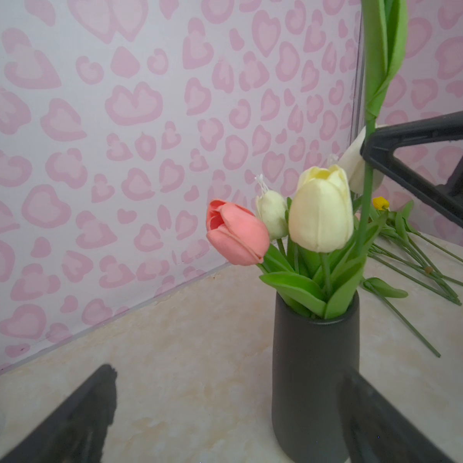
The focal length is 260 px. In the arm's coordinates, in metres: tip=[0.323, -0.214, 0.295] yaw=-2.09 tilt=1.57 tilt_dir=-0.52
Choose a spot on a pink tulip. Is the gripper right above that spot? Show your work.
Pink tulip: at (236, 232)
Where the gripper would land: below the image
Gap right in the image ≈ 0.012 m
Gap up in the image ≈ 0.068 m
Image right, in the arm's axes = (cos(yaw), sin(yaw)) = (cos(-2.09), sin(-2.09)) = (-0.496, -0.868)
Image up, in the arm's axes = (-sin(yaw), cos(yaw)) = (0.868, -0.496)
Move = gap right · image right + gap up · image up = 0.012 · (-0.496, -0.868) + 0.068 · (0.868, -0.496) = (0.053, -0.044) m
New position = tip + move = (0.323, -0.214) + (0.053, -0.044) = (0.376, -0.258) m
Distance to move = √(0.053² + (-0.044)²) = 0.069 m
Lined up (within 0.02 m)? 0.069 ≥ 0.02, so no
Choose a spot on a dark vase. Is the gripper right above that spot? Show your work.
Dark vase: at (316, 346)
Where the gripper would land: below the image
Gap right in the image ≈ 0.067 m
Gap up in the image ≈ 0.090 m
Image right, in the arm's axes = (cos(yaw), sin(yaw)) = (cos(-2.09), sin(-2.09)) = (-0.496, -0.868)
Image up, in the arm's axes = (-sin(yaw), cos(yaw)) = (0.868, -0.496)
Move = gap right · image right + gap up · image up = 0.067 · (-0.496, -0.868) + 0.090 · (0.868, -0.496) = (0.045, -0.103) m
New position = tip + move = (0.323, -0.214) + (0.045, -0.103) = (0.368, -0.317) m
Distance to move = √(0.045² + (-0.103)²) = 0.112 m
Lined up (within 0.02 m)? 0.112 ≥ 0.02, so no
